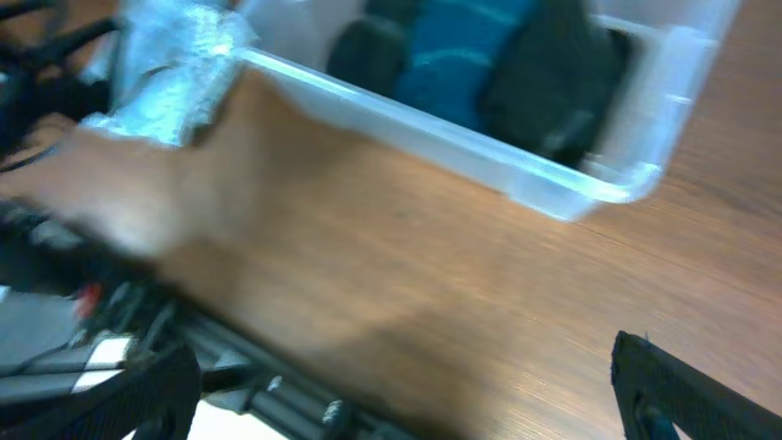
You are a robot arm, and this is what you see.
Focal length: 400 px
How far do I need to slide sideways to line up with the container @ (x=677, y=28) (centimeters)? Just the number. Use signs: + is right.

+24

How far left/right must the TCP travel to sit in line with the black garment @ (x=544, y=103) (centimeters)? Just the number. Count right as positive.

+13

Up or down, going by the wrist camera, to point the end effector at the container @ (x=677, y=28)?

up

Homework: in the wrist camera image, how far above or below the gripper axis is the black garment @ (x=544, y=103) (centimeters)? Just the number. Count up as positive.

+2

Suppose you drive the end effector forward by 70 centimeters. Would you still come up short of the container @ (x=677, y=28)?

Nope.

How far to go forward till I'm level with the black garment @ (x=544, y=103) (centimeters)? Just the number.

27

